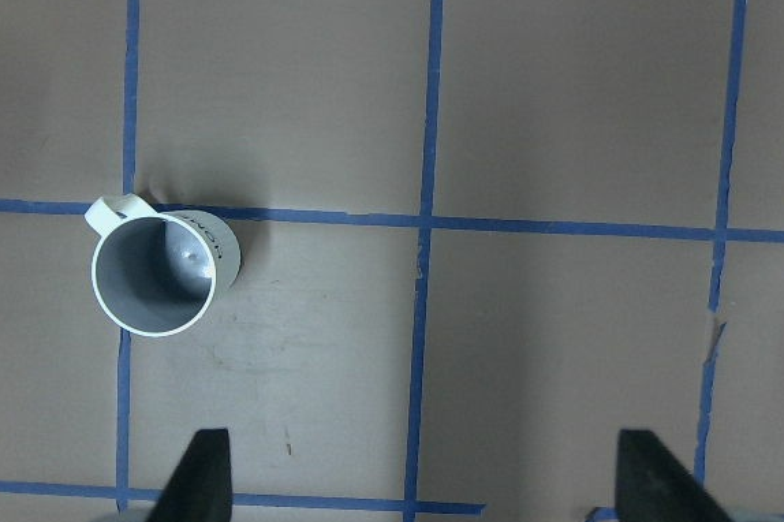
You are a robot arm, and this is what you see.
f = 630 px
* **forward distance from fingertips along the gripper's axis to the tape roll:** Not found
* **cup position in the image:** <163, 273>
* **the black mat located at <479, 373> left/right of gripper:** Not in frame
